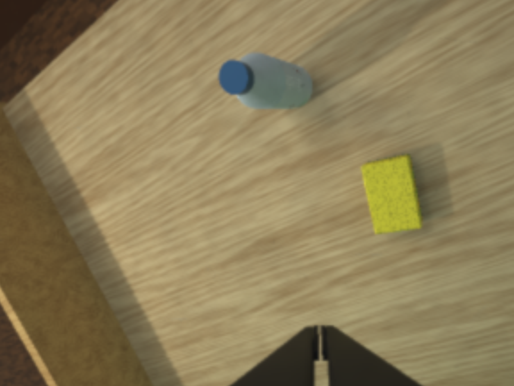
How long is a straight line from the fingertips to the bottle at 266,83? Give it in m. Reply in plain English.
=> Right now, the bottle at 266,83 is 0.25 m from the gripper tips.
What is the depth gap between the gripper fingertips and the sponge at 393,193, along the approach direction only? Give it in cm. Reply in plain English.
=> The along-axis distance from the fingertips to the sponge at 393,193 works out to 26 cm.
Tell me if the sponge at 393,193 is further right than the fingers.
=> yes
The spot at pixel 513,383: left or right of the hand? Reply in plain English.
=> Relative to the end effector, the spot at pixel 513,383 falls on the right.
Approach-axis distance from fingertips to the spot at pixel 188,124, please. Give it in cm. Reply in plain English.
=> The along-axis distance from the fingertips to the spot at pixel 188,124 works out to 37 cm.
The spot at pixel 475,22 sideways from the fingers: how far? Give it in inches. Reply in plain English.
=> The left-right offset of the spot at pixel 475,22 with respect to the end effector is 7 in right.
